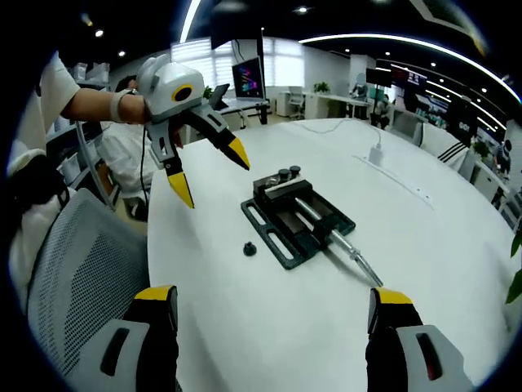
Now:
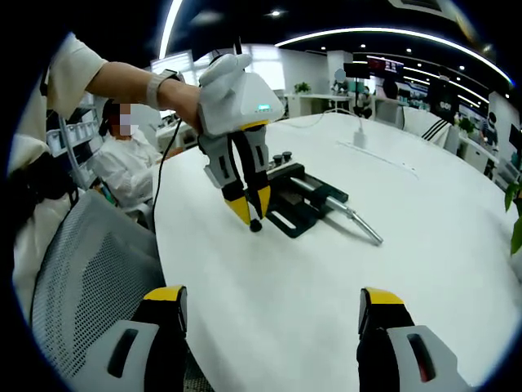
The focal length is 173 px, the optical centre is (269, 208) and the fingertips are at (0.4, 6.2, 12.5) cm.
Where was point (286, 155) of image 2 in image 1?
[294, 170]
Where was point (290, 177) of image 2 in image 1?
[295, 198]
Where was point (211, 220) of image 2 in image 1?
[205, 234]
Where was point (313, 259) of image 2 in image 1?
[306, 297]
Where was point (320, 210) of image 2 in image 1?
[322, 242]
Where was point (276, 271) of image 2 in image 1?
[265, 305]
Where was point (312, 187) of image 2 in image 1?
[318, 215]
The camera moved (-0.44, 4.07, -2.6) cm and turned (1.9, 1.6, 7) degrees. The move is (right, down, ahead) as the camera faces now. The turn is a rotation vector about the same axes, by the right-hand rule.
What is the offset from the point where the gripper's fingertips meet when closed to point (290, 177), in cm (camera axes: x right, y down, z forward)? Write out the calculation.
Match in image 1: (295, 198)
Lens distortion: small
With the camera's turn undone = (295, 198) rotated by (-1.9, -1.6, -7) degrees = (289, 201)
Parallax in y = 201 - 177 = 24 px
Pixels from centre = 201 - 208 = -7 px
Depth = (focal length * move down - pixels from centre * move ahead) / parallax = (173 * 4.07 - (-7) * (-2.6)) / 24 = (704.11 - 18.2) / 24 = 685.91 / 24 = 28.6 cm
Right of the camera = (x - centre x) * depth / focal length = (290 - 269) * 28.6 / 173 = 3.5 cm
Down from the camera = (y - centre y) * depth / focal length = (177 - 208) * 28.6 / 173 = -5.1 cm
From the fingertips = (right, down, depth) - fingertips = (3.5, -5.1, 28.6) - (0.4, 6.2, 12.5) = (3.1, -11.3, 16.1) cm
Would closing now pinch that exact spot? no
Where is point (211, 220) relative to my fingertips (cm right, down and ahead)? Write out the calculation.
Match in image 1: (205, 234)
Lens distortion: small
With the camera's turn undone = (205, 234) rotated by (-1.9, -1.6, -7) degrees = (203, 248)
Parallax in y = 248 - 220 = 28 px
Pixels from centre = 248 - 208 = 40 px
Depth = (focal length * move down - pixels from centre * move ahead) / parallax = (173 * 4.07 - 40 * (-2.6)) / 28 = (704.11 - (-104)) / 28 = 808.11 / 28 = 28.9 cm
Right of the camera ~ -10.0 cm
Down from the camera ~ 2.2 cm
From the fingertips = (right, down, depth) - fingertips = (-10.0, 2.2, 28.9) - (0.4, 6.2, 12.5) = (-10.4, -4.0, 16.4) cm
Would closing now pinch that exact spot? no
